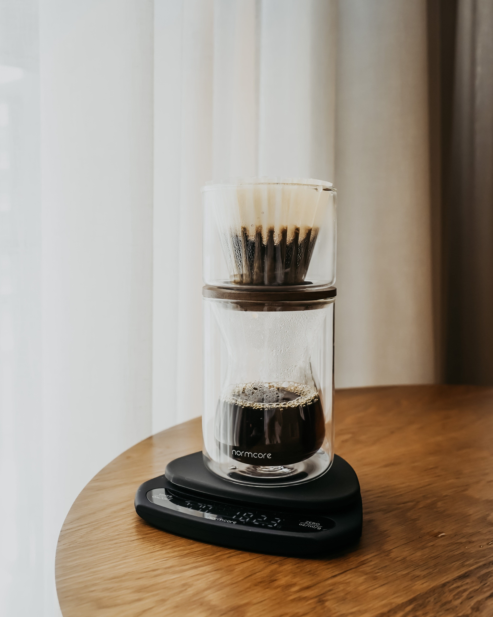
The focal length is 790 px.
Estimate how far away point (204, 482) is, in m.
0.50
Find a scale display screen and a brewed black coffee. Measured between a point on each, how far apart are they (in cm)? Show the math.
Scale display screen: at (238, 514), depth ≈ 48.3 cm
Brewed black coffee: at (270, 423), depth ≈ 50.4 cm
Gap in the image plane ≈ 5.6 cm
Depth gap = 50.4 - 48.3 = 2.1 cm
Straight-line distance = √(gap in the image plane² + depth gap²) = √(5.6² + 2.1²) = 6.0 cm
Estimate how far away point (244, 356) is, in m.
0.53
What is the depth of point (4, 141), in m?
0.62
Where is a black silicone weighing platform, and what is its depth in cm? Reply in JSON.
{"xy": [255, 509], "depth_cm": 48.8}
